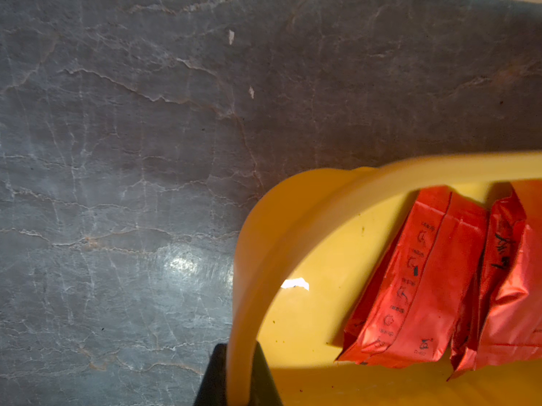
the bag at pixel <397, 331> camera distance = 5.2 inches
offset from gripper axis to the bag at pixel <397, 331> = 3.4 inches to the right, 0.9 inches down
